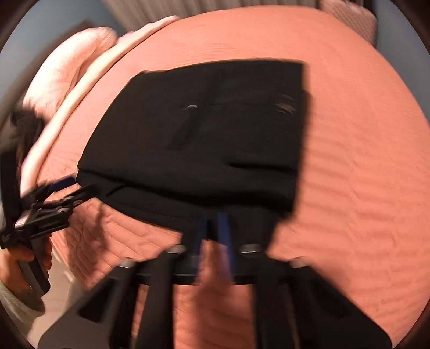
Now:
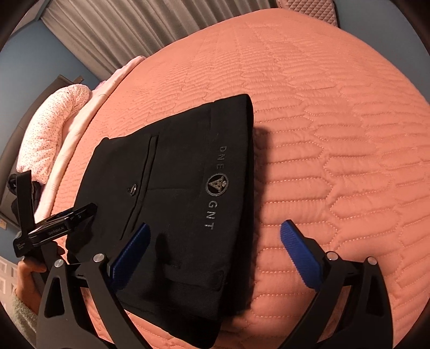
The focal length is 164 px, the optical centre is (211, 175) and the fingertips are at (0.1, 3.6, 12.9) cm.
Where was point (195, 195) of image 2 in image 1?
[267, 110]
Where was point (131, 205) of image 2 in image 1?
[187, 117]
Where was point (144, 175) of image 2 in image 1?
[207, 96]
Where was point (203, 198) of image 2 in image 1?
[276, 113]
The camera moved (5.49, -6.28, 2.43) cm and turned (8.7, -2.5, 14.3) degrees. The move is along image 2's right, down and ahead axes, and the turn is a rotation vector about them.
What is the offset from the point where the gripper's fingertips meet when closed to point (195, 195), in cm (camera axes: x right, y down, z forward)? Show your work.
Match in image 1: (267, 110)
Lens distortion: too large to triangulate
Estimated depth: about 12.8 cm
Right of the camera = (x - centre x) * depth / focal length = (195 - 211) * 12.8 / 164 = -1.2 cm
Down from the camera = (y - centre y) * depth / focal length = (195 - 175) * 12.8 / 164 = 1.6 cm
From the fingertips = (right, down, depth) - fingertips = (-1.2, 1.6, 12.8) - (0.1, 3.6, 12.9) = (-1.3, -2.0, -0.1) cm
If I closed now, would that point be between the fingertips? no
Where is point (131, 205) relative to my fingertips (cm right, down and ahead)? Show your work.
Match in image 1: (187, 117)
Lens distortion: too large to triangulate
Estimated depth: about 15.8 cm
Right of the camera: about -8.6 cm
Down from the camera: about 3.2 cm
From the fingertips = (right, down, depth) - fingertips = (-8.6, 3.2, 15.8) - (0.1, 3.6, 12.9) = (-8.7, -0.4, 2.9) cm
If I closed now, would that point be between the fingertips? no
